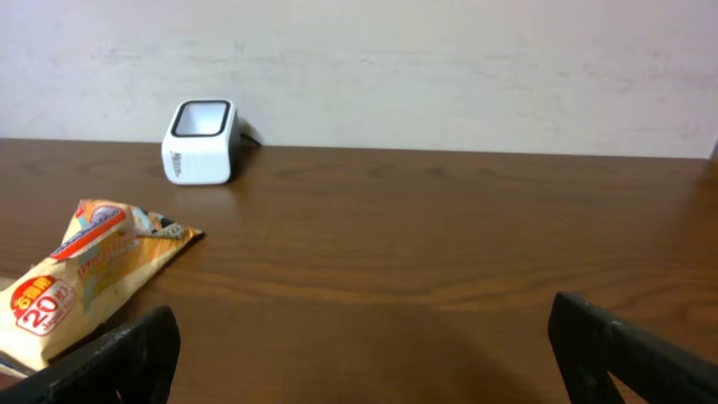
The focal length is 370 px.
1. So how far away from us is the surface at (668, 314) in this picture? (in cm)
about 31.0 centimetres
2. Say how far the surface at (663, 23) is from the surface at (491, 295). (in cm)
about 47.6 centimetres
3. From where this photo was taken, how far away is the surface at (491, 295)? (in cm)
about 32.7 centimetres
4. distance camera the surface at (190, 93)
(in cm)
about 57.9 centimetres
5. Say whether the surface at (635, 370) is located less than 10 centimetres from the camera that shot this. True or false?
true
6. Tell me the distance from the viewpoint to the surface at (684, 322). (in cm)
about 30.3 centimetres
